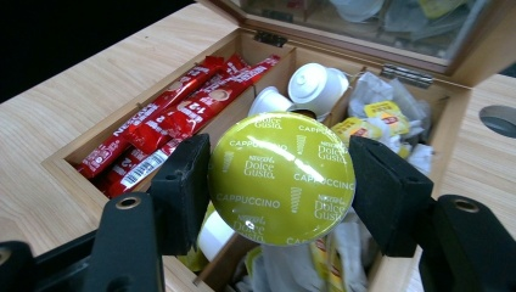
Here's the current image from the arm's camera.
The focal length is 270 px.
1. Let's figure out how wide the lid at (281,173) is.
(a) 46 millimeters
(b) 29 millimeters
(a) 46 millimeters
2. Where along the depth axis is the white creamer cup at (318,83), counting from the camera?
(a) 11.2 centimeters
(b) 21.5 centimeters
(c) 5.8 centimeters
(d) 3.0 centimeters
(b) 21.5 centimeters
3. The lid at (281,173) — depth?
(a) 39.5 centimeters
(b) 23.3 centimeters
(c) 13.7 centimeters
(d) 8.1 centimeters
(d) 8.1 centimeters
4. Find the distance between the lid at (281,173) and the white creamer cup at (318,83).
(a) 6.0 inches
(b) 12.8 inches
(a) 6.0 inches
